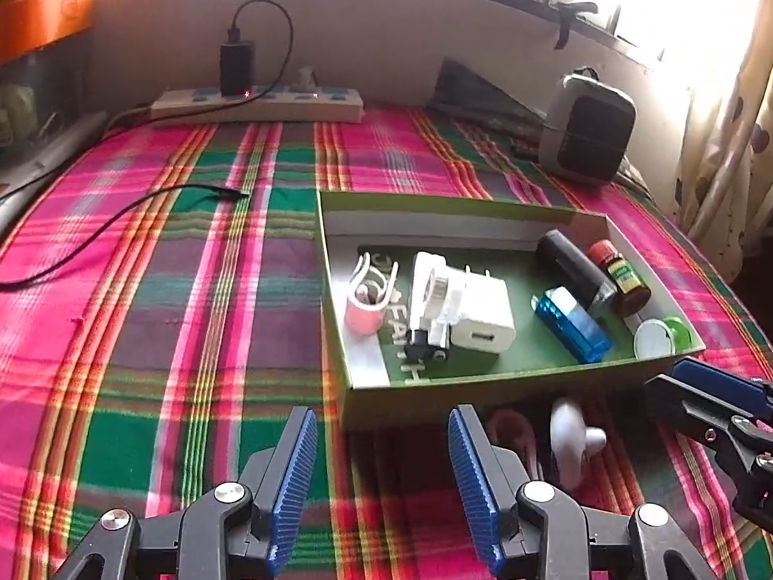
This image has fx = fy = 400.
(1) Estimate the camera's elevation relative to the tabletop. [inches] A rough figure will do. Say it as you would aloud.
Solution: Six inches
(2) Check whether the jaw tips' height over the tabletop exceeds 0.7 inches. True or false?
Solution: True
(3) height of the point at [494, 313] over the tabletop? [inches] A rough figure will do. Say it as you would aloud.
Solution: One inch
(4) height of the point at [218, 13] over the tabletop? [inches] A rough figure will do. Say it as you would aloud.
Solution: Five inches
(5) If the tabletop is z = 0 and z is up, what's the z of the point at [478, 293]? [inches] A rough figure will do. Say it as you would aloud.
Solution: One inch
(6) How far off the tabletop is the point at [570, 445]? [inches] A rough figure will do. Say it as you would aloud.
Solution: One inch
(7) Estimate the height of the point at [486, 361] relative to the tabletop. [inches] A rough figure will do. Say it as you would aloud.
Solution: Zero inches
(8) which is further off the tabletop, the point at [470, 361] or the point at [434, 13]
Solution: The point at [434, 13]
